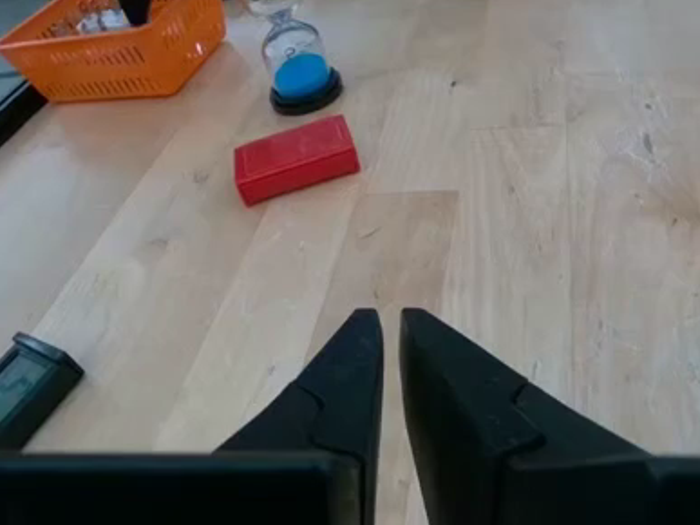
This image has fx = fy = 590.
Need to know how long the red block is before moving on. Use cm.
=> About 6.0 centimeters
